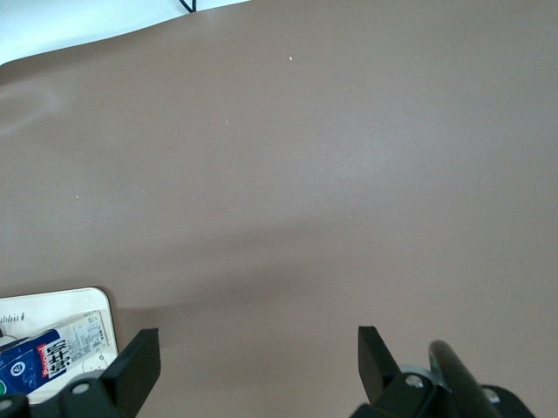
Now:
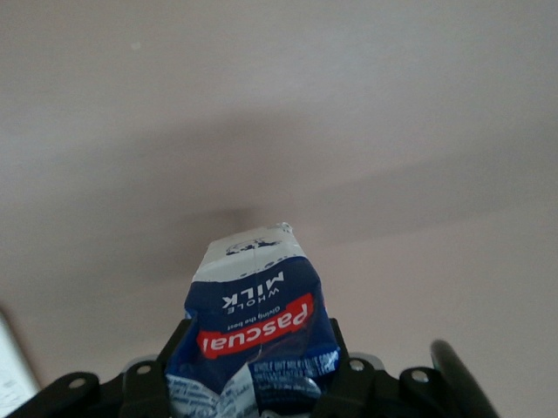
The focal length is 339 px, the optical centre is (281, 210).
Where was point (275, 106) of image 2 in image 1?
[314, 158]
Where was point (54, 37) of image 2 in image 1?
[184, 116]
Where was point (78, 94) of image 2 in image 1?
[191, 148]
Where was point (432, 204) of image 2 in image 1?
[424, 227]
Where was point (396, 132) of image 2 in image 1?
[394, 176]
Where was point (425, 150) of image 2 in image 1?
[416, 188]
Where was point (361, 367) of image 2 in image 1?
on the gripper
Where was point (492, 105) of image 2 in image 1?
[460, 159]
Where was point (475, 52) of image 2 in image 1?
[444, 126]
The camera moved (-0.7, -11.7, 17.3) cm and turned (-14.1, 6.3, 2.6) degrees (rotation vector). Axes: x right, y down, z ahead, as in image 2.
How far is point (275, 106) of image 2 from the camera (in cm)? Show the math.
Match in image 1: (314, 158)
Lens distortion: small
Corrected for the turn = (314, 158) rotated by (14.1, -6.3, -2.6) degrees = (273, 67)
Shift in y = 67 − 106 = -39 px
Pixels from centre = 67 − 210 = -143 px
Depth = (focal length × move down − pixels from centre × move ahead) / shift = (339 × (-11.7) − (-143) × 17.3) / (-39) = (-3966.3 − (-2473.9)) / (-39) = -1492.4 / (-39) = 38.3 cm
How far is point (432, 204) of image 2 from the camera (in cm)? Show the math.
Match in image 1: (424, 227)
Lens distortion: small
Corrected for the turn = (424, 227) rotated by (14.1, -6.3, -2.6) degrees = (383, 138)
Shift in y = 138 − 204 = -66 px
Pixels from centre = 138 − 210 = -72 px
Depth = (focal length × move down − pixels from centre × move ahead) / shift = (339 × (-11.7) − (-72) × 17.3) / (-66) = (-3966.3 − (-1245.6)) / (-66) = -2720.7 / (-66) = 41.2 cm
